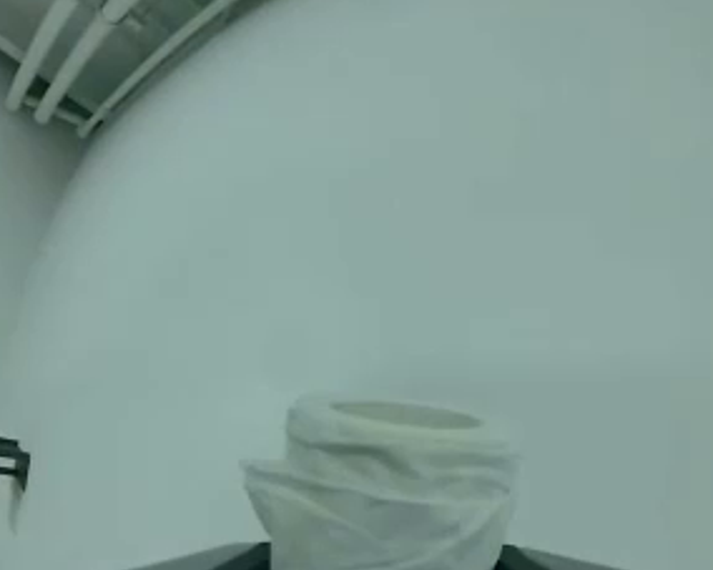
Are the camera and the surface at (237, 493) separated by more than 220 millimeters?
yes
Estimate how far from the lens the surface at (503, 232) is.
312 millimeters
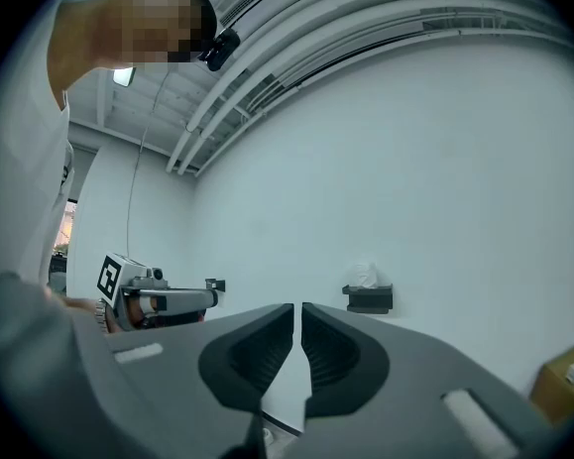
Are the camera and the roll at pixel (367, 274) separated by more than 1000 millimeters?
no
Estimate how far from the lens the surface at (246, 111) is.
1256 millimeters
